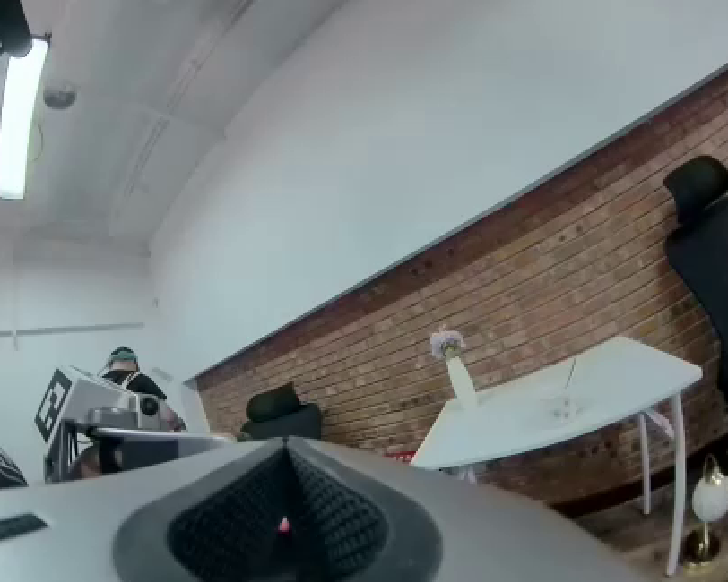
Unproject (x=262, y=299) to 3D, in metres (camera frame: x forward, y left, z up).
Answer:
(1.667, 0.650, -0.055)

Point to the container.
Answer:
[569, 385]

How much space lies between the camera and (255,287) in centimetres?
169.5

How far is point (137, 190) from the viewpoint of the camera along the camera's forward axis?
6.374 ft

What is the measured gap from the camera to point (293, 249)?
155.4 centimetres

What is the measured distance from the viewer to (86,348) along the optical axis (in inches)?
64.34

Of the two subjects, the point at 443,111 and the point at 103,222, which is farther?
the point at 103,222

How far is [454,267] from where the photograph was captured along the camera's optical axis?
4.339 feet

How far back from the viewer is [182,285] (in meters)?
2.156

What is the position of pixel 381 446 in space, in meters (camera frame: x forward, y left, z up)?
(1.426, -0.131, -0.868)

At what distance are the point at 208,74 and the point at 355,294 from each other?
6.302 feet

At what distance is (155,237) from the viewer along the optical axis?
2504 millimetres

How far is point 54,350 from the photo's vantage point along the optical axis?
1370 millimetres

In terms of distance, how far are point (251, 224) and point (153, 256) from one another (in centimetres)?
184.5

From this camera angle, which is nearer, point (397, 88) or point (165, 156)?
point (397, 88)

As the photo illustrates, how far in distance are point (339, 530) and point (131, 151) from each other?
2.774m

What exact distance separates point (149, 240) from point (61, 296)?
1225mm

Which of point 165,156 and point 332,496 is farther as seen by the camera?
point 165,156
